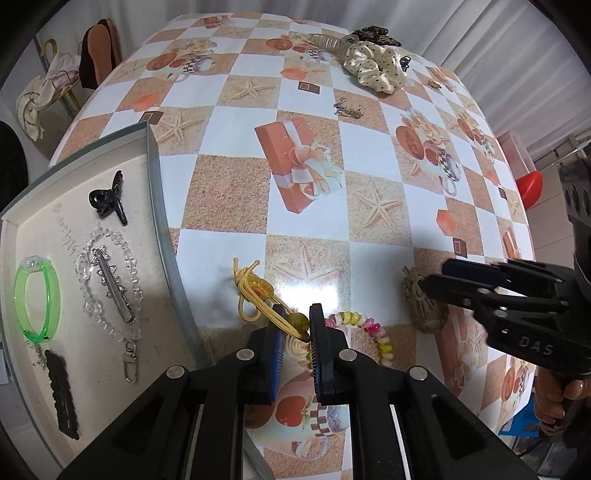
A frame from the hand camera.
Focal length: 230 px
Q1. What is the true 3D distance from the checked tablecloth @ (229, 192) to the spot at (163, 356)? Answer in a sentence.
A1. They're about 0.128 m apart.

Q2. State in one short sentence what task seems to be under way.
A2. A gripper seems to be picking up small accessories, perhaps to sort them into the tray.

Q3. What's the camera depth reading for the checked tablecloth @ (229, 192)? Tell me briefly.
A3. 0.164 m.

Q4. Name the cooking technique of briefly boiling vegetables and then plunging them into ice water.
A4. Blanching

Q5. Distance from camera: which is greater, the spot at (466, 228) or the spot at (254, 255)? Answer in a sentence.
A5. My answer is the spot at (466, 228).

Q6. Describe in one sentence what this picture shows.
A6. Black robotic grippers reach over a table with a checked, patterned cloth, where hair ties and other small accessories lie beside and inside a shallow tray.

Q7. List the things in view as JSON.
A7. ["checked tablecloth", "shallow tray", "black hair clip", "green ring", "clear beaded loop", "metal clasp", "yellow cord hair tie", "colourful beaded loop", "cream scrunchie", "beige hair tie", "black gripper jaws", "black gripper on the right", "hand", "curtain"]

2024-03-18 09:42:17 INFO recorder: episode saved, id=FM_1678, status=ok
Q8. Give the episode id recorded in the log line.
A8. The episode id is FM_1678.

